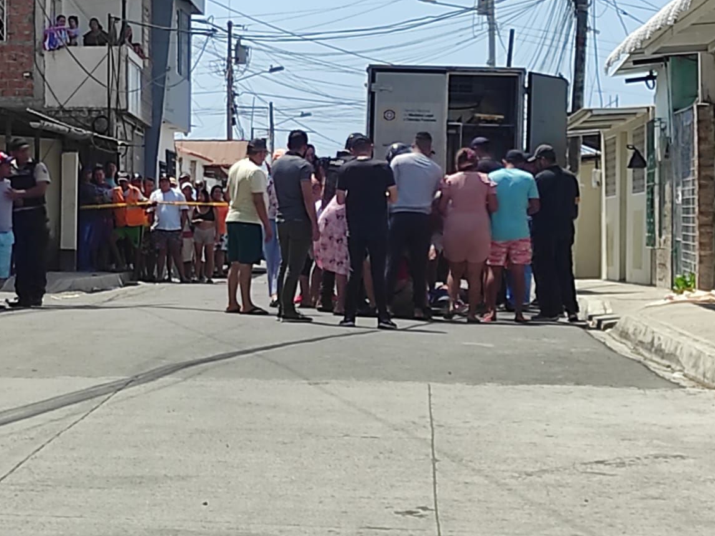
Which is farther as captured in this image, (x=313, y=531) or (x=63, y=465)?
(x=63, y=465)

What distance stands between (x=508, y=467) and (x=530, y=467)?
0.11 meters

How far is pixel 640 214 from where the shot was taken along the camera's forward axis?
22.6 metres

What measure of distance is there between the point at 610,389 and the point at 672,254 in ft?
33.1

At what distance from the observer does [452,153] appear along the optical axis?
18018 millimetres

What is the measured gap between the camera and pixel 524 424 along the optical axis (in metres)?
7.65

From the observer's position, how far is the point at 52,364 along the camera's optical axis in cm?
944

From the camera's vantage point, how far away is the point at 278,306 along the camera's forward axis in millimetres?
13401

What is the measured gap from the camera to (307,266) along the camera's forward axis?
1503 cm

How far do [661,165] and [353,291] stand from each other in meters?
8.85

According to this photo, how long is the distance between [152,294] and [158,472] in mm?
12196

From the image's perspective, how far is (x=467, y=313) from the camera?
14009 mm

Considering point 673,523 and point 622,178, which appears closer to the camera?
point 673,523

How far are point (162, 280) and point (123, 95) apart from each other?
782cm

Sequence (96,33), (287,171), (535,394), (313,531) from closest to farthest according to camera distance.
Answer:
(313,531), (535,394), (287,171), (96,33)

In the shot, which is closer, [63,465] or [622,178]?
[63,465]

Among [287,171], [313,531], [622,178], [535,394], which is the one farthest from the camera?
[622,178]

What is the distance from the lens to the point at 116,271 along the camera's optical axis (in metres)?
21.6

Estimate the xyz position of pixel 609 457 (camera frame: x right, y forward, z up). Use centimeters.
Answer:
(132, 683, -99)

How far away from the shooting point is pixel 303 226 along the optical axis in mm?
12694

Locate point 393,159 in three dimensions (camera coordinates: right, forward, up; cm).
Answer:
(38, 1366, 115)

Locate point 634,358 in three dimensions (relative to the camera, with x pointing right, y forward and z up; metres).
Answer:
(2.38, 11.22, -0.77)

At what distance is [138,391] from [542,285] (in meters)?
6.87
